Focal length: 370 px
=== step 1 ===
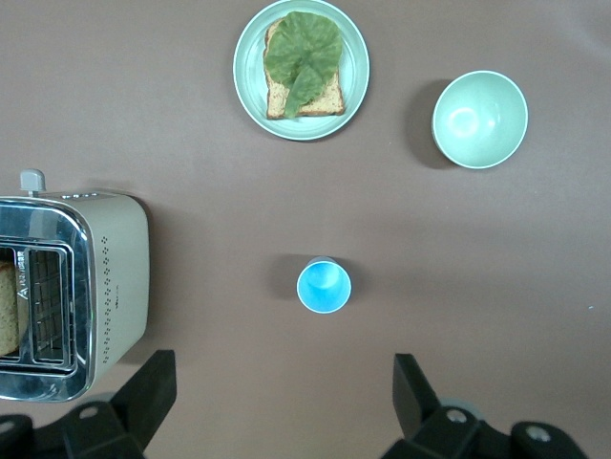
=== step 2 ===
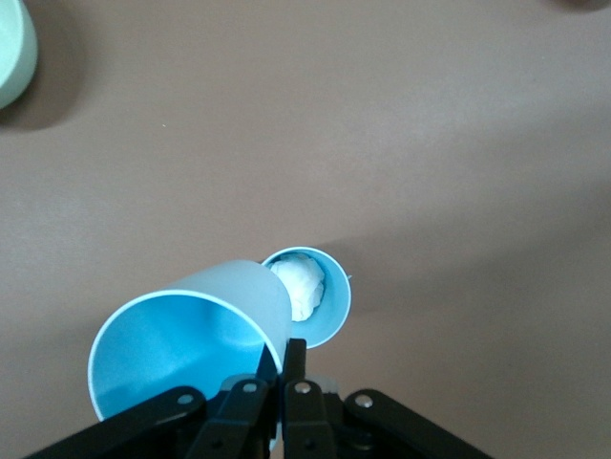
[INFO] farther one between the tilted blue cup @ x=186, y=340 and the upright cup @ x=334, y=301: the upright cup
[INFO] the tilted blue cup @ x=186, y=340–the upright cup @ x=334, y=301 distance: 160mm
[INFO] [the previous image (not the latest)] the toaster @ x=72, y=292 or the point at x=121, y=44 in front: the toaster @ x=72, y=292
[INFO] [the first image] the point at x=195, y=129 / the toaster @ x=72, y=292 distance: 290mm
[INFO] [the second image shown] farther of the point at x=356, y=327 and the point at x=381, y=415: the point at x=356, y=327
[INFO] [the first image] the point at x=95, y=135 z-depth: 576mm
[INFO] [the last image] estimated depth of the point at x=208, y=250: 343mm
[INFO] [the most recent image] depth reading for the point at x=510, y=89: 375mm
